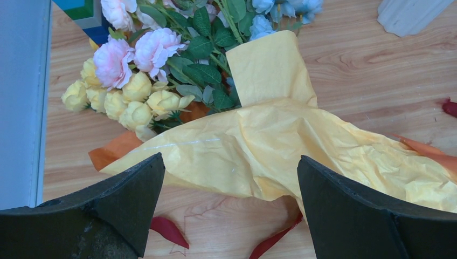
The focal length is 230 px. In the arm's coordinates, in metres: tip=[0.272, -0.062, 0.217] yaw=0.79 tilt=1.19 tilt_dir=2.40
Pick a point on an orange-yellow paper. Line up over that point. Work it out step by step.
Orange-yellow paper: at (232, 152)
Spot straight below the gripper: (238, 177)
Error right in the image ≈ -0.007 m
Error up in the image ≈ 0.025 m
Image right, in the arm's axes = (cos(yaw), sin(yaw)) = (cos(0.79), sin(0.79)) = (0.704, 0.710)
Image up, in the arm's axes = (-sin(yaw), cos(yaw)) = (-0.710, 0.704)
Move = error right × image right + error up × image up = -0.007 × (0.704, 0.710) + 0.025 × (-0.710, 0.704) = (-0.023, 0.013) m
New position = tip + move = (0.272, -0.062) + (-0.023, 0.013) = (0.249, -0.049) m
Distance to move = √((-0.023)² + 0.013²) = 0.026 m
Lined up before moving (within 0.02 m)? 0.026 ≥ 0.02, so no
